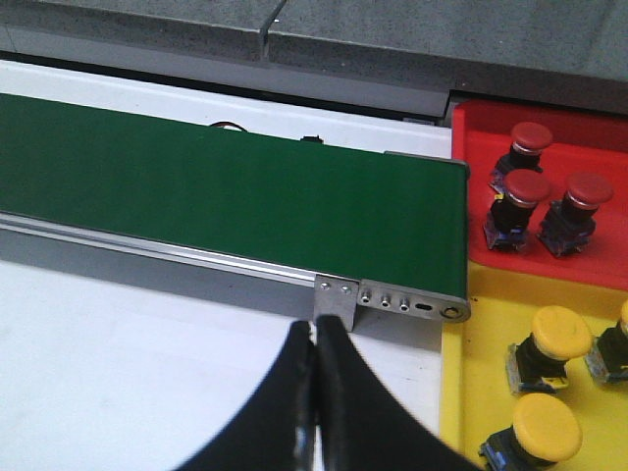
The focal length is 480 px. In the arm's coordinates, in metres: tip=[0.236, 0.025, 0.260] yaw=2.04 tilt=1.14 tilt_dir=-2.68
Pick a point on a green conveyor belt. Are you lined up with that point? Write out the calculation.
Green conveyor belt: pixel (226, 192)
Going straight down, the gripper lands: below the picture
Gap right in the picture ≈ -0.076 m
Gap up in the picture ≈ 0.250 m
Picture right, in the arm's axes = (cos(yaw), sin(yaw)) = (cos(2.04), sin(2.04)) = (-0.452, 0.892)
Picture up, in the arm's axes = (-sin(yaw), cos(yaw)) = (-0.892, -0.452)
Move = gap right · picture right + gap up · picture up = -0.076 · (-0.452, 0.892) + 0.250 · (-0.892, -0.452) = (-0.189, -0.181) m
Target = tip + move = (0.236, 0.025) + (-0.189, -0.181) = (0.047, -0.156) m
Distance to move = √((-0.189)² + (-0.181)²) = 0.262 m
Lined up (within 0.02 m)? 0.262 ≥ 0.02, so no
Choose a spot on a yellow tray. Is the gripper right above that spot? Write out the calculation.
Yellow tray: pixel (471, 392)
Going straight down, the gripper lands: below the picture
Gap right in the picture ≈ 0.116 m
Gap up in the picture ≈ 0.108 m
Picture right, in the arm's axes = (cos(yaw), sin(yaw)) = (cos(2.04), sin(2.04)) = (-0.452, 0.892)
Picture up, in the arm's axes = (-sin(yaw), cos(yaw)) = (-0.892, -0.452)
Move = gap right · picture right + gap up · picture up = 0.116 · (-0.452, 0.892) + 0.108 · (-0.892, -0.452) = (-0.149, 0.055) m
Target = tip + move = (0.236, 0.025) + (-0.149, 0.055) = (0.087, 0.080) m
Distance to move = √((-0.149)² + 0.055²) = 0.159 m
Lined up (within 0.02 m)? 0.159 ≥ 0.02, so no
